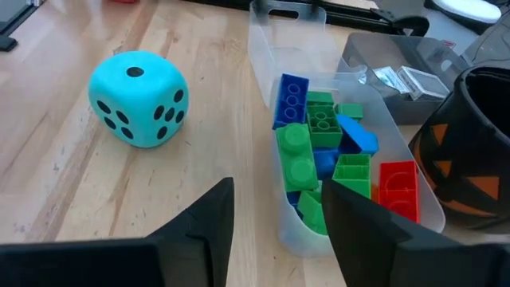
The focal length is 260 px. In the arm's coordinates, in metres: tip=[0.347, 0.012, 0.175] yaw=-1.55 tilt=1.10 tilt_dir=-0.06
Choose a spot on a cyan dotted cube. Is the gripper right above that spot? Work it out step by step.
Cyan dotted cube: pixel (137, 100)
Where the gripper would land: below the image
Gap right in the image ≈ -0.116 m
Gap up in the image ≈ 0.142 m
Image right, in the arm's axes = (cos(yaw), sin(yaw)) = (cos(-1.55), sin(-1.55)) = (0.021, -1.000)
Image up, in the arm's axes = (-sin(yaw), cos(yaw)) = (1.000, 0.021)
Move = gap right × image right + gap up × image up = -0.116 × (0.021, -1.000) + 0.142 × (1.000, 0.021) = (0.140, 0.119) m
Target = tip + move = (0.347, 0.012) + (0.140, 0.119) = (0.487, 0.131) m
Distance to move = √(0.140² + 0.119²) = 0.184 m
Lined up (within 0.02 m)? 0.184 ≥ 0.02, so no
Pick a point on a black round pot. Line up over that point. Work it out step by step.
Black round pot: pixel (470, 151)
Where the gripper would land: below the image
Gap right in the image ≈ 0.208 m
Gap up in the image ≈ 0.102 m
Image right, in the arm's axes = (cos(yaw), sin(yaw)) = (cos(-1.55), sin(-1.55)) = (0.021, -1.000)
Image up, in the arm's axes = (-sin(yaw), cos(yaw)) = (1.000, 0.021)
Move = gap right × image right + gap up × image up = 0.208 × (0.021, -1.000) + 0.102 × (1.000, 0.021) = (0.106, -0.206) m
Target = tip + move = (0.347, 0.012) + (0.106, -0.206) = (0.453, -0.194) m
Distance to move = √(0.106² + (-0.206)²) = 0.232 m
Lined up before the move (within 0.02 m)? 0.232 ≥ 0.02, so no
